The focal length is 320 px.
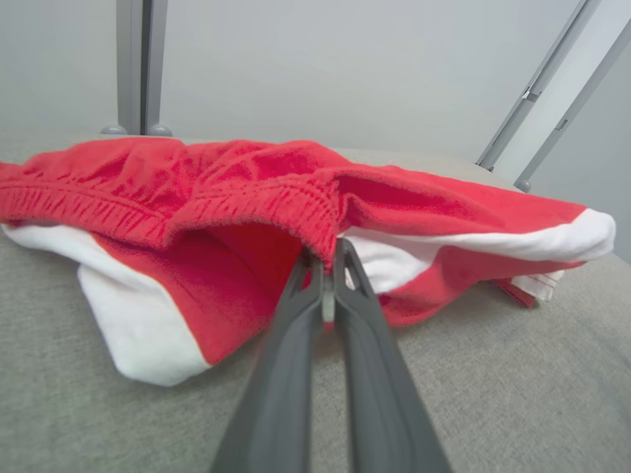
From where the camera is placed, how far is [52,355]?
12.7 cm

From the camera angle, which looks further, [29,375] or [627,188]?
[627,188]

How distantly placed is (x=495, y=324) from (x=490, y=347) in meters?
0.024

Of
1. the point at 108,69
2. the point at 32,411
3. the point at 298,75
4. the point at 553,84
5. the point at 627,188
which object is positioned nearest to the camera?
the point at 32,411

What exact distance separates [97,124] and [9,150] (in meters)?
0.327

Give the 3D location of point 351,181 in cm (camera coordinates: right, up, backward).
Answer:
(1.4, 2.0, -11.7)

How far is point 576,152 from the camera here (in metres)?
0.887

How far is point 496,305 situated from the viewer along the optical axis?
226mm

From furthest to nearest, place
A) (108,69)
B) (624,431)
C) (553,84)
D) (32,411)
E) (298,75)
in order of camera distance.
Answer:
1. (553,84)
2. (298,75)
3. (108,69)
4. (624,431)
5. (32,411)

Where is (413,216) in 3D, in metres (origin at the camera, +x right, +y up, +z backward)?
(0.039, 0.008, -0.125)

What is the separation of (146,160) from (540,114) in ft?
3.942

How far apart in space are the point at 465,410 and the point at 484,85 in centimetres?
93.9

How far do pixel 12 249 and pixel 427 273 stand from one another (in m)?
0.194

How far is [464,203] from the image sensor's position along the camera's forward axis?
5.30 inches

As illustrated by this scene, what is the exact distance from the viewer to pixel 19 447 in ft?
0.340

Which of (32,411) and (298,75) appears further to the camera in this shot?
(298,75)

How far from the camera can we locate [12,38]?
394 millimetres

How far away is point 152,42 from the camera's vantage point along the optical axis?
0.479 meters

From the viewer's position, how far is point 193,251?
13.9cm

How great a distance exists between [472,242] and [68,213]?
16.5cm

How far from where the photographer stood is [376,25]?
0.610 meters

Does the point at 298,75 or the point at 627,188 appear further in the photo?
the point at 627,188

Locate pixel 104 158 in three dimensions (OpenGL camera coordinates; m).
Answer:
(-0.096, 0.036, -0.149)
